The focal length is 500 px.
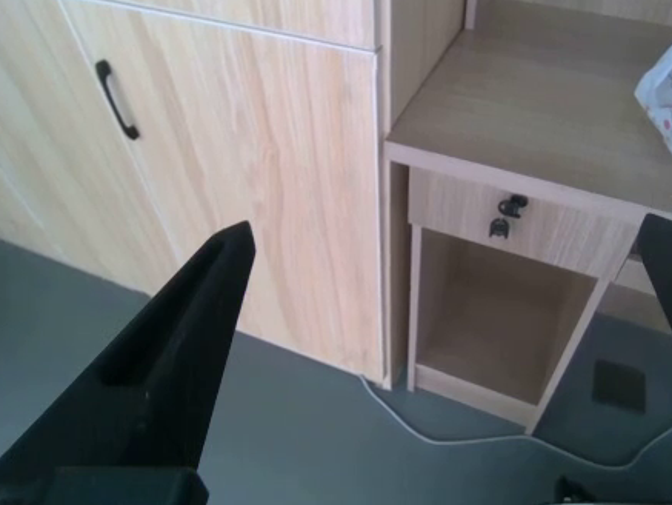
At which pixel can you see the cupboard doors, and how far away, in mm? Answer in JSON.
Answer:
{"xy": [245, 154], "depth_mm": 745}

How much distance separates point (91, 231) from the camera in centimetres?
113.5

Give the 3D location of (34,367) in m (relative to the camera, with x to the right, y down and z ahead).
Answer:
(-0.675, 0.260, 1.223)

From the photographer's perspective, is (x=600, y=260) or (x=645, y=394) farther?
(x=645, y=394)

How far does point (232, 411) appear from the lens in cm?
111.7

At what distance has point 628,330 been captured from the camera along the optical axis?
3.669 ft

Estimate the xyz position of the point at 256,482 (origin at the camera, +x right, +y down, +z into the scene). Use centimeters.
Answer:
(-15.6, 45.7, 102.0)

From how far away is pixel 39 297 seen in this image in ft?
4.408

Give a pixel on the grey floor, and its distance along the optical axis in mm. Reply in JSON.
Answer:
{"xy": [43, 293], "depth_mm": 1353}

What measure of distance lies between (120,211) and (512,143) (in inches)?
29.52

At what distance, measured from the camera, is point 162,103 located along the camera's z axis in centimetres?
74.7

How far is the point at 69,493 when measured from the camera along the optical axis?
68 mm

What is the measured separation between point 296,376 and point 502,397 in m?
0.454

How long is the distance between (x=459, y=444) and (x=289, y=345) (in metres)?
0.414

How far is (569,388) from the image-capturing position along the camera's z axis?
3.475 ft

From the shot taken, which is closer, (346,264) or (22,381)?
(346,264)

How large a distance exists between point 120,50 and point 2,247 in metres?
0.997

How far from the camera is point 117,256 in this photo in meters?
1.160

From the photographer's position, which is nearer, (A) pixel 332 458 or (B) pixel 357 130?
(B) pixel 357 130
